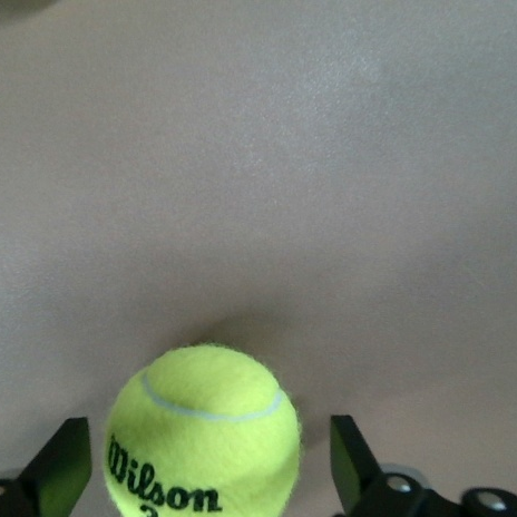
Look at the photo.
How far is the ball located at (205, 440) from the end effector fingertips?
approximately 1.6 in

